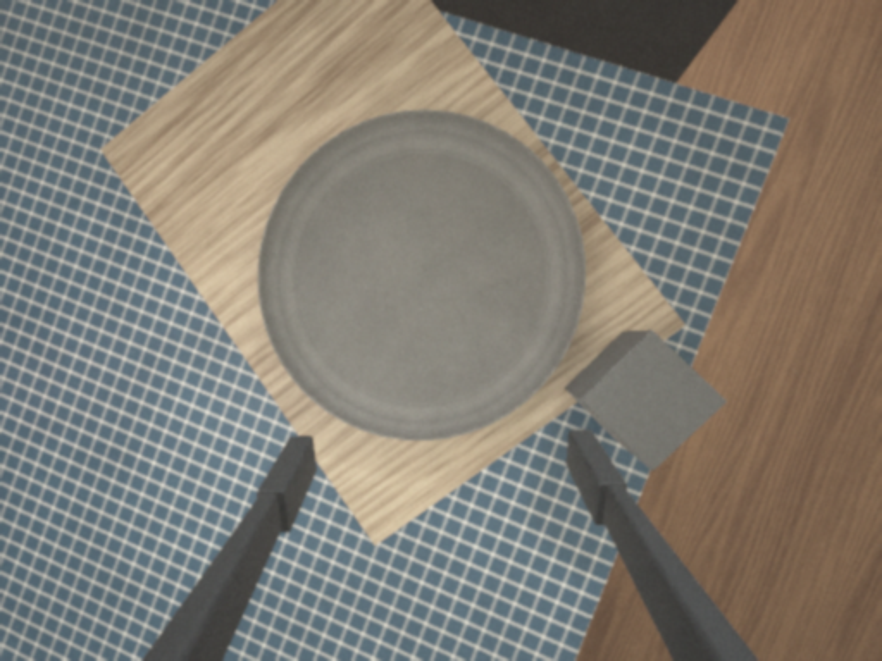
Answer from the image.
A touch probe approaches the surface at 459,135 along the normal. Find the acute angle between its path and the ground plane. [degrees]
around 61°
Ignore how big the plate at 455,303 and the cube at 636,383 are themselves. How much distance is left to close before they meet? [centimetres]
around 1.6 centimetres
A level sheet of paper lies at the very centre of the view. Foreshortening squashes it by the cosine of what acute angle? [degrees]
around 6°
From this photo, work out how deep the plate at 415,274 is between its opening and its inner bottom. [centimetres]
around 1.5 centimetres
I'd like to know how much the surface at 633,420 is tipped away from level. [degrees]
around 0°
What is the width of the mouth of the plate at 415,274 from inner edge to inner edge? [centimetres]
around 22.7 centimetres
